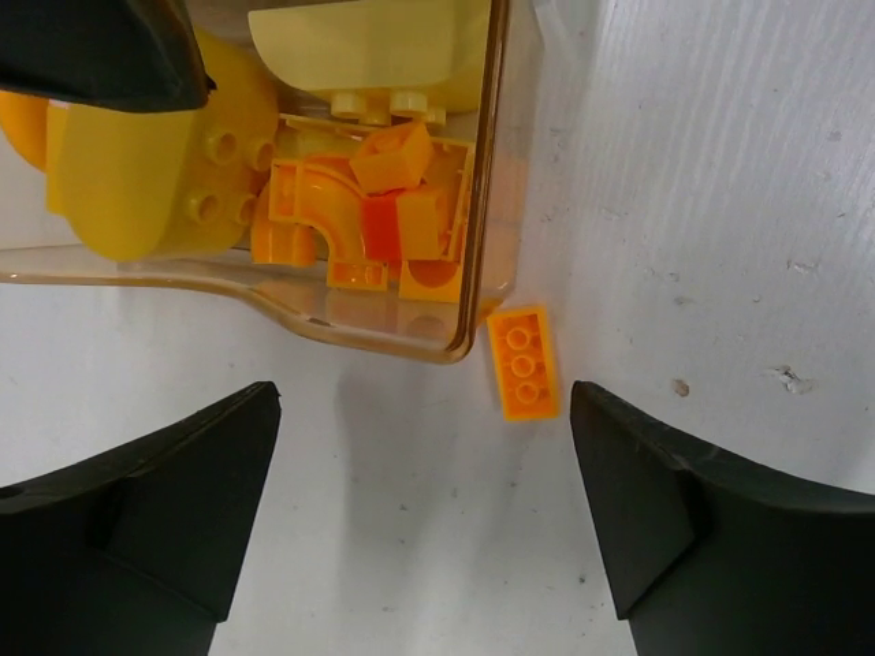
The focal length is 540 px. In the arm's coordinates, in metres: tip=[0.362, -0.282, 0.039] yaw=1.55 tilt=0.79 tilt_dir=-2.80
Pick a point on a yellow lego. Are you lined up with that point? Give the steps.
Yellow lego: pixel (521, 340)
Going straight down, the gripper lands at: (446, 375)
Offset right in the image ≈ 0.026 m
Offset up in the image ≈ 0.014 m
Image right, in the arm's axes = (cos(yaw), sin(yaw)) = (cos(1.55), sin(1.55)) = (0.021, 1.000)
Image up, in the arm's axes = (-sin(yaw), cos(yaw)) = (-1.000, 0.021)
Move = offset right × image right + offset up × image up = 0.026 × (0.021, 1.000) + 0.014 × (-1.000, 0.021) = (-0.013, 0.026) m
Goal = tip + move = (0.362, -0.282) + (-0.013, 0.026) = (0.349, -0.256) m
Length of the move = √((-0.013)² + 0.026²) = 0.029 m
Lined up (within 0.02 m)? 0.029 ≥ 0.02, so no
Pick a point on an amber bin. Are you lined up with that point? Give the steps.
Amber bin: pixel (41, 253)
Going straight down, the gripper lands at: (446, 375)
Offset right in the image ≈ -0.170 m
Offset up in the image ≈ 0.038 m
Image right, in the arm's axes = (cos(yaw), sin(yaw)) = (cos(1.55), sin(1.55)) = (0.021, 1.000)
Image up, in the arm's axes = (-sin(yaw), cos(yaw)) = (-1.000, 0.021)
Move = offset right × image right + offset up × image up = -0.170 × (0.021, 1.000) + 0.038 × (-1.000, 0.021) = (-0.042, -0.169) m
Goal = tip + move = (0.362, -0.282) + (-0.042, -0.169) = (0.320, -0.451) m
Length of the move = √((-0.042)² + (-0.169)²) = 0.174 m
Lined up (within 0.02 m)? 0.174 ≥ 0.02, so no
